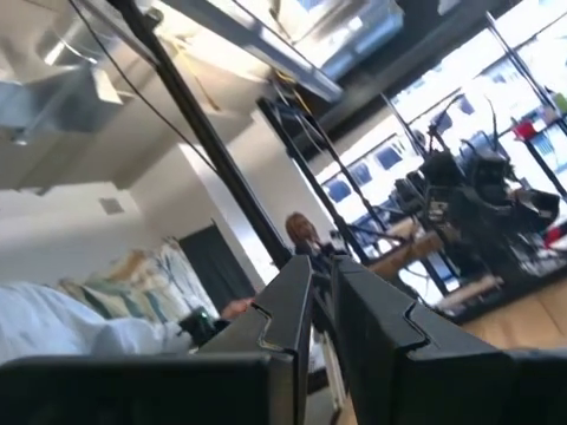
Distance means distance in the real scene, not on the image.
I'd like to know the distance between pixel x=527, y=69 and pixel x=286, y=19. Round it.
=> 255 centimetres
What's the depth of pixel x=451, y=37 in this frame? Round it.
=> 413 centimetres
depth of pixel x=33, y=132 relative to pixel x=528, y=388, how much more
Round it.
=> 256 centimetres
Is pixel x=445, y=59 nearer to the camera than pixel x=286, y=19, or the other way round?
=> Pixel x=286, y=19
Distance of pixel x=33, y=132 relative to pixel x=445, y=59? Round it.
=> 404 centimetres
Quick one: depth of pixel x=106, y=69? Round it.
=> 267 centimetres
Along the viewing direction, how far away is pixel x=527, y=69? Round it.
=> 391 centimetres
